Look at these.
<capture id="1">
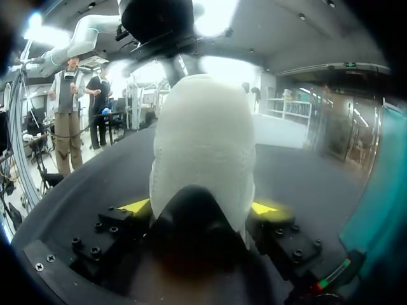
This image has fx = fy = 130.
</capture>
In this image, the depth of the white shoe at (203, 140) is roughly 0.075 m.
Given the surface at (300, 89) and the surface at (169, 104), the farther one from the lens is the surface at (300, 89).
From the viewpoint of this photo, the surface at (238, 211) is 0.078 m away.
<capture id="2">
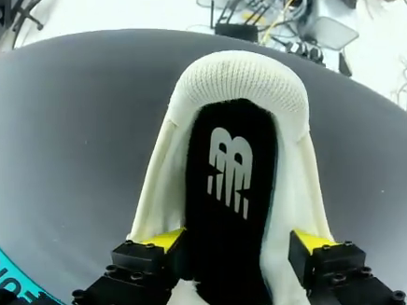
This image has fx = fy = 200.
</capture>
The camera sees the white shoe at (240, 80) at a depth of 0.076 m.
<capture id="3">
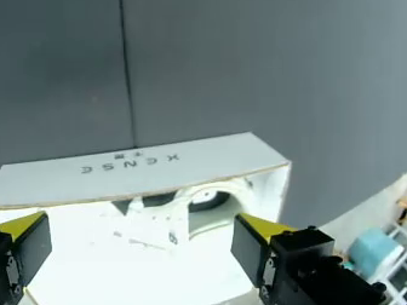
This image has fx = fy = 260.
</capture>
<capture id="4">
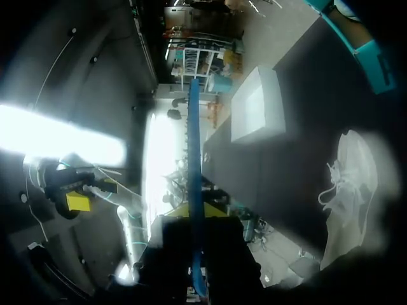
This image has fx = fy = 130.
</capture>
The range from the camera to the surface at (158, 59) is 4.139 m.
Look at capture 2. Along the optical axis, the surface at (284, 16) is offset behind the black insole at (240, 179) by 0.584 m.
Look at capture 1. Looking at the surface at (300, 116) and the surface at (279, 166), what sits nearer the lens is the surface at (279, 166).
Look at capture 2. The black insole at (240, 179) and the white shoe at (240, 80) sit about 0.061 m from each other.
